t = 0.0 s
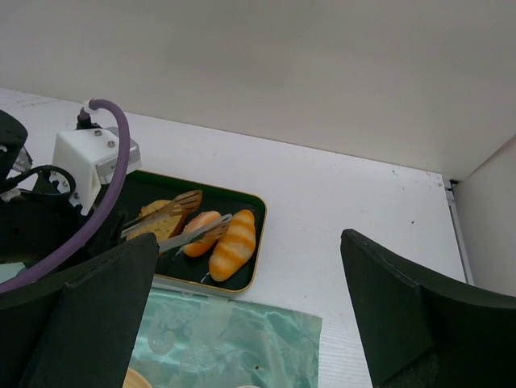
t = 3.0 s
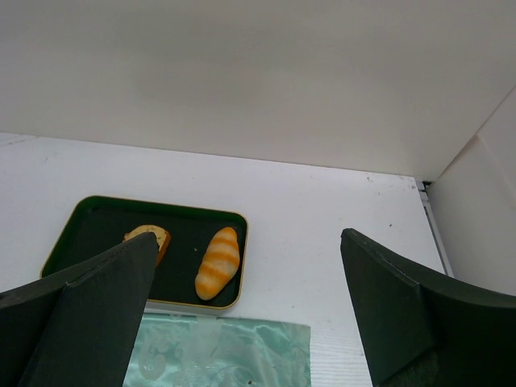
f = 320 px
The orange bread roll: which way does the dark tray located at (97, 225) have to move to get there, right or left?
right
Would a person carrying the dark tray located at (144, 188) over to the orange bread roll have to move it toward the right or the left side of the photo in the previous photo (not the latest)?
right
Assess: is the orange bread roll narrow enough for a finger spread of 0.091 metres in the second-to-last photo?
yes
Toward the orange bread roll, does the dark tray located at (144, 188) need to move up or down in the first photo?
down
